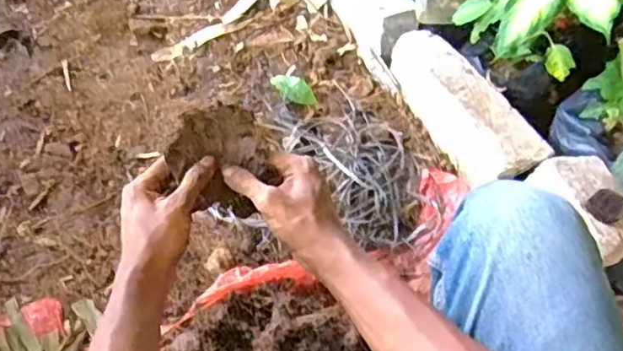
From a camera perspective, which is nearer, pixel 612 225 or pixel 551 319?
pixel 551 319

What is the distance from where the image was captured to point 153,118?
1.118 meters

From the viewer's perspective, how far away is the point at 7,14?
125.2cm

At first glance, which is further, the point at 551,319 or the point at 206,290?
the point at 206,290

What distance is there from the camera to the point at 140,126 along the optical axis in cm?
110.1

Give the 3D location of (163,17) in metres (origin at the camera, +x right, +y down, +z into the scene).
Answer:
(-0.320, -0.343, 1.278)

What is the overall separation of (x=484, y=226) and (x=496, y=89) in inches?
19.72

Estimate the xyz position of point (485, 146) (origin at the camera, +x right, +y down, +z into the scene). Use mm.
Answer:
(257, -44, 931)

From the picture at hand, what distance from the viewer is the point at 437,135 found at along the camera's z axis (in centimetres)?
103.8

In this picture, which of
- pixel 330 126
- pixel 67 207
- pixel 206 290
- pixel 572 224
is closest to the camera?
pixel 572 224

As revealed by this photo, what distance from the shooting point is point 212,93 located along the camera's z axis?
1.142 meters

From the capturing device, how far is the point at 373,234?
3.159 ft

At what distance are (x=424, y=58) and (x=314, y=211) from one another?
557 millimetres

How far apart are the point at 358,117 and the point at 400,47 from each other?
14.0 centimetres

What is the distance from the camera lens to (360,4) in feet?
3.634

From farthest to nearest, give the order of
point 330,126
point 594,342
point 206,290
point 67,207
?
point 330,126, point 67,207, point 206,290, point 594,342

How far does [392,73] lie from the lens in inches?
43.16

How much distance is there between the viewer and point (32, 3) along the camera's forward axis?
4.198ft

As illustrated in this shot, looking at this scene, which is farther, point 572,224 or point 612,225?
point 612,225

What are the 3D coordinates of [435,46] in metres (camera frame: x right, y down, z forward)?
(0.203, -0.214, 1.022)

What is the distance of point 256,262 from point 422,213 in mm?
283

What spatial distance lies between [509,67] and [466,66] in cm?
8.4

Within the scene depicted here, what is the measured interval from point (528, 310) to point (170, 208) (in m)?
0.298
